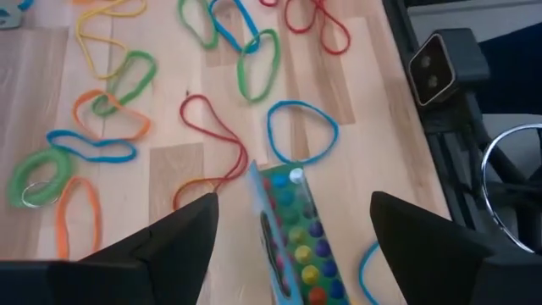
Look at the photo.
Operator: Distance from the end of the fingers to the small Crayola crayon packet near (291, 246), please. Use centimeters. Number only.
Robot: 1.8
